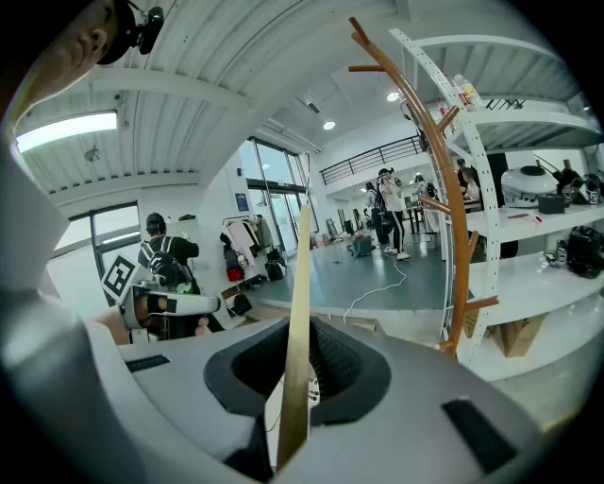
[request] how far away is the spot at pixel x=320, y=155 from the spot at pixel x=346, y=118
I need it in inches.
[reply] 76.9 inches
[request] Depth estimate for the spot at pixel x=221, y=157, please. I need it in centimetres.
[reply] 191.6 centimetres
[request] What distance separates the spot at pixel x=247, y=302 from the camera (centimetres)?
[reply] 249.3 centimetres
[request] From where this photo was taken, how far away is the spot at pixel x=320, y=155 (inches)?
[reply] 223.8 inches
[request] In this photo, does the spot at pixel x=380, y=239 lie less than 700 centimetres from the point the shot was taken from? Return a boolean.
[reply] true
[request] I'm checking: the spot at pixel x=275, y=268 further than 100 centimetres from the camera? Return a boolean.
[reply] true
